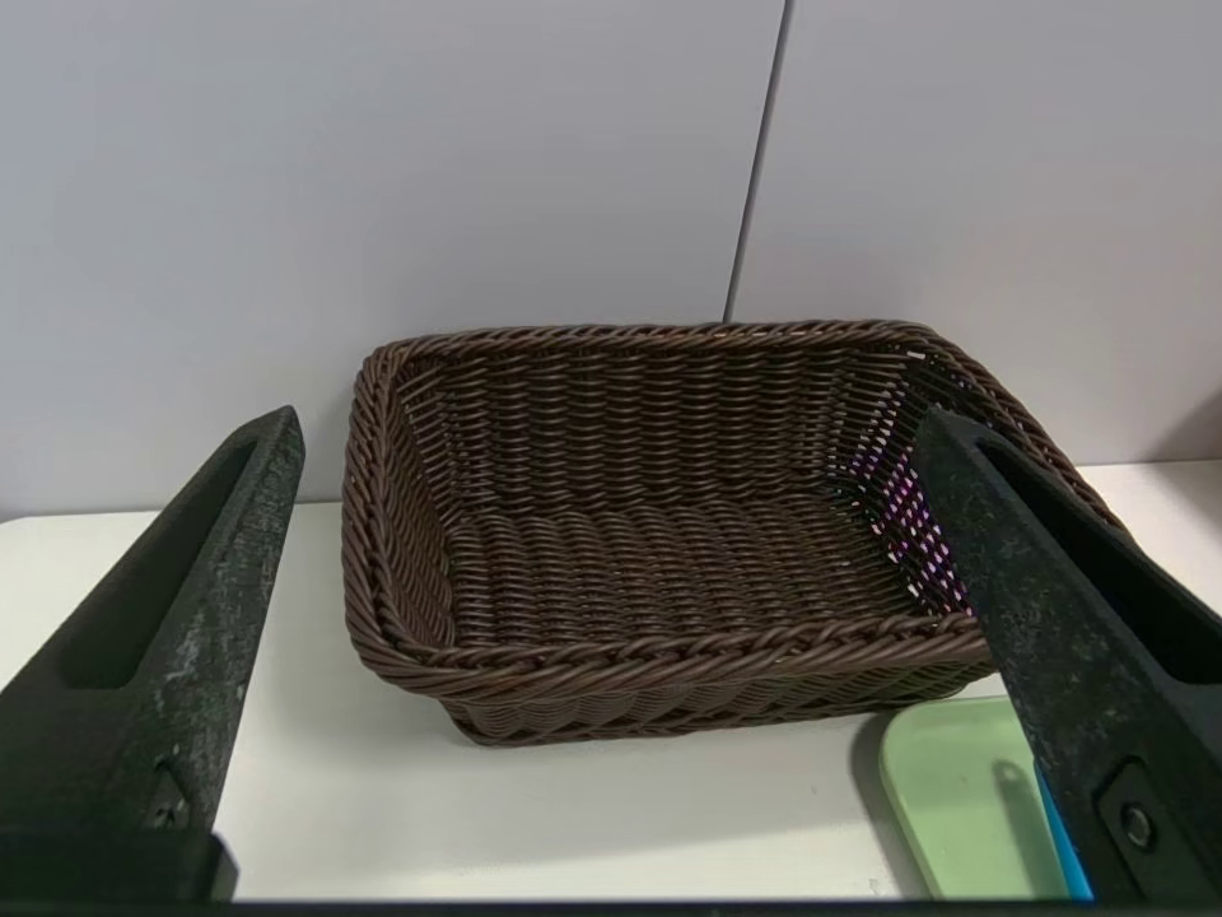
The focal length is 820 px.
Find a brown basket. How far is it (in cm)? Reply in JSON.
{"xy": [647, 558], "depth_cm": 42.3}
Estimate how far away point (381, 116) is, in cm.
34.3
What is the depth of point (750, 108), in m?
0.355
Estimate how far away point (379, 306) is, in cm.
39.7
